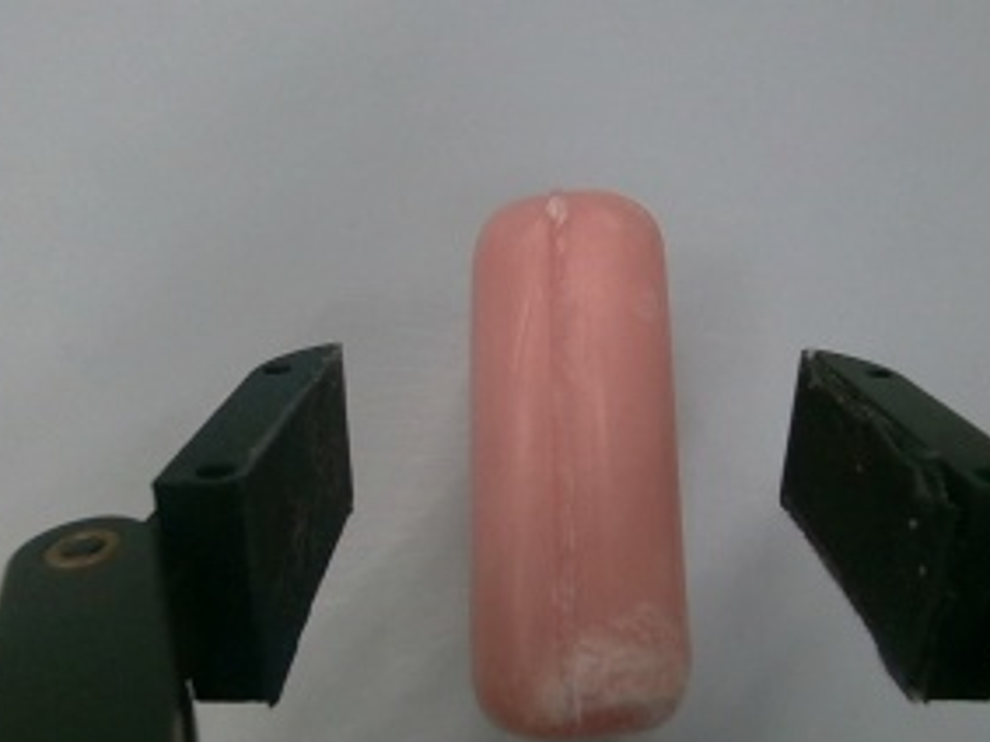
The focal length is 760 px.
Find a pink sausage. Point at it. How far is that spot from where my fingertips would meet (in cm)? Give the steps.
Where the fingertips would meet: at (555, 387), depth ≈ 10.8 cm
Pink sausage: at (575, 463), depth ≈ 10.2 cm
Ahead = object depth - fingertip depth = 10.2 - 10.8 = -0.6 cm
Right of the fingertips ≈ 0.3 cm
Down from the fingertips ≈ 1.0 cm
Total distance = sqrt(ahead^2 + right^2 + down^2) = sqrt((-0.6)^2 + 0.3^2 + 1.0^2) = 1.2 cm
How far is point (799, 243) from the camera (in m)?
0.169
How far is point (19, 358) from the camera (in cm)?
16.2
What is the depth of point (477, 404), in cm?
11.1
